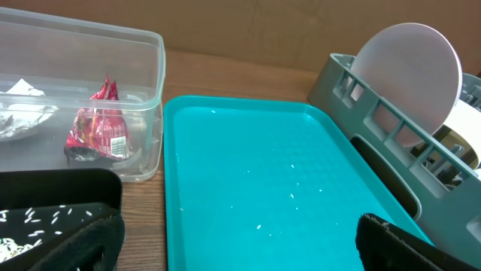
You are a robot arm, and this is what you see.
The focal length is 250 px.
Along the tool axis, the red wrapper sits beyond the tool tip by 0.141 metres.
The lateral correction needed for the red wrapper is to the left.
